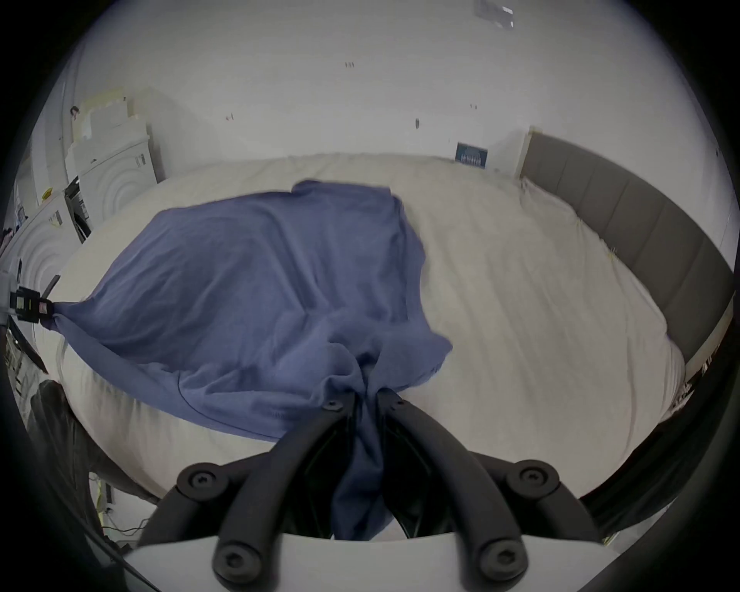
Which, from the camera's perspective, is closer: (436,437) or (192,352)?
(436,437)

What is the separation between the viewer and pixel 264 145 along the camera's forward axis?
0.887 metres

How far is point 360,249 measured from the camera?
284mm

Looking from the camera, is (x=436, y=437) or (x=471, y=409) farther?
(x=471, y=409)

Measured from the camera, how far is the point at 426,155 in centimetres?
95.1

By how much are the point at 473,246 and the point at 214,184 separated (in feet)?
2.566

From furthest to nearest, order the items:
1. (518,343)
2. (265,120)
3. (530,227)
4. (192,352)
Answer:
(265,120), (530,227), (518,343), (192,352)

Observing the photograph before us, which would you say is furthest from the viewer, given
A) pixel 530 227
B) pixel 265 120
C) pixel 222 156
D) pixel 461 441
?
pixel 222 156

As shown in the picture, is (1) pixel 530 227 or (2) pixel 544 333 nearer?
(2) pixel 544 333

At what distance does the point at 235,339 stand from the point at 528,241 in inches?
20.87

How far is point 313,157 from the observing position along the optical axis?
79.8 cm

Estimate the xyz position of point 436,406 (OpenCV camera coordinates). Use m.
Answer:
(0.058, 0.097, 0.173)

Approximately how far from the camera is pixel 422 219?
0.383m

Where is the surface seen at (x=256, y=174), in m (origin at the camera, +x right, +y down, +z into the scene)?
(-0.383, -0.408, 0.598)

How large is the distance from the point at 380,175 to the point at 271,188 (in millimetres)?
308

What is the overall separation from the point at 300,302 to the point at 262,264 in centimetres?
9.3

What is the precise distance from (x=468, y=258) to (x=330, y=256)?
205 millimetres

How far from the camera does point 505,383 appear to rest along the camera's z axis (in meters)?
0.186

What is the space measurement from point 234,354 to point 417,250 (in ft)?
0.831

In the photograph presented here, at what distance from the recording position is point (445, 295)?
258 mm

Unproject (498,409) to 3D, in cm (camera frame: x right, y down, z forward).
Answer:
(12.2, 10.8, 16.9)

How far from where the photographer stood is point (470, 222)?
0.394 meters

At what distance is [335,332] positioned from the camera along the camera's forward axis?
0.185 meters
